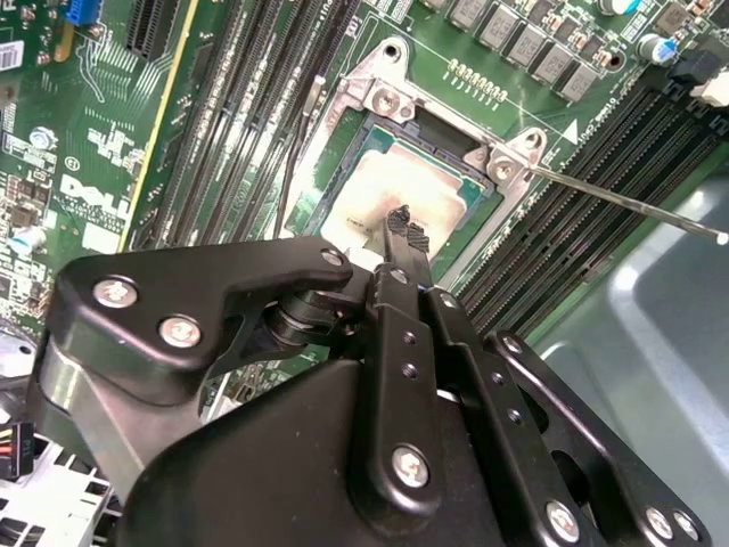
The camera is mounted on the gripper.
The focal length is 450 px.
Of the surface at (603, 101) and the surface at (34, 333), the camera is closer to the surface at (603, 101).
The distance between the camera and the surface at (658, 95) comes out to 14.1 cm.
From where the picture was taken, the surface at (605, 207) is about 16.4 cm away.
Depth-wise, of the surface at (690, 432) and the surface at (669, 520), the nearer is the surface at (669, 520).
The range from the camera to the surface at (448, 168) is 15.5 cm.
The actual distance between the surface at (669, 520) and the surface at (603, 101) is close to 12.2 cm.
